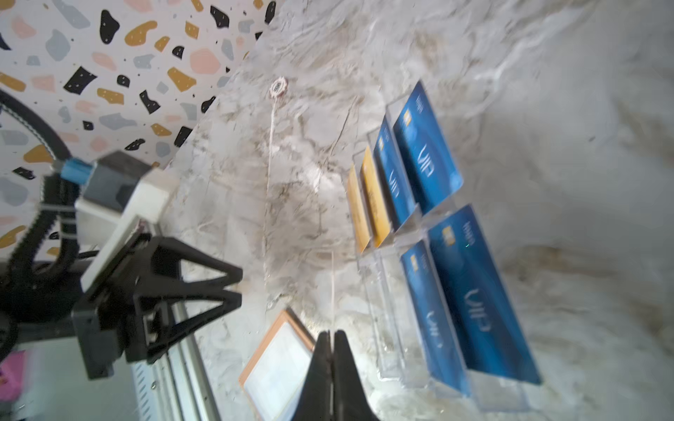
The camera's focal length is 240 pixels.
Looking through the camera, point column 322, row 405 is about 2.4 inches away.
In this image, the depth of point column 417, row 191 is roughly 7.1 inches.
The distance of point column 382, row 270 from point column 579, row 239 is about 6.6 inches.
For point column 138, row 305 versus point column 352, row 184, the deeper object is point column 352, row 184.
